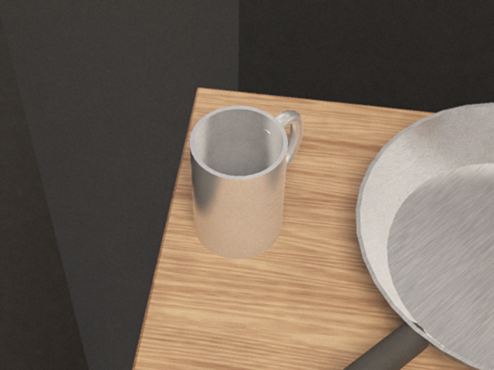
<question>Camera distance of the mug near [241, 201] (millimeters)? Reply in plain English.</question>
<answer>Seen from the camera, the mug near [241, 201] lies at a depth of 640 millimeters.</answer>
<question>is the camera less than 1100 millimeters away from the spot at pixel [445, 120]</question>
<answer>yes</answer>
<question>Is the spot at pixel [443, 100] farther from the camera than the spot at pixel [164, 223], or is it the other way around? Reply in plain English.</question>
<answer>Seen from the camera, of the spot at pixel [443, 100] and the spot at pixel [164, 223] the further one is the spot at pixel [164, 223].</answer>
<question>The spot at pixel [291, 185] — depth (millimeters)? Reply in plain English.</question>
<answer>The spot at pixel [291, 185] sits 738 millimeters from the camera.</answer>
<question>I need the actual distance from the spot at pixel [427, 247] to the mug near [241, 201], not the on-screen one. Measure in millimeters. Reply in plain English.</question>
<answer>The distance of the spot at pixel [427, 247] from the mug near [241, 201] is about 152 millimeters.</answer>
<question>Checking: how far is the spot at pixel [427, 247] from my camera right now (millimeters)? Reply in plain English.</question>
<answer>From where the picture was taken, the spot at pixel [427, 247] is about 698 millimeters away.</answer>
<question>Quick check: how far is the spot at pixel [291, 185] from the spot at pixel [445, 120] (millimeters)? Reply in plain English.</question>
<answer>The actual distance between the spot at pixel [291, 185] and the spot at pixel [445, 120] is close to 129 millimeters.</answer>
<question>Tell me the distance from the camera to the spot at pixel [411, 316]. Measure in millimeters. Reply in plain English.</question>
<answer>The scene depth at the spot at pixel [411, 316] is 661 millimeters.</answer>
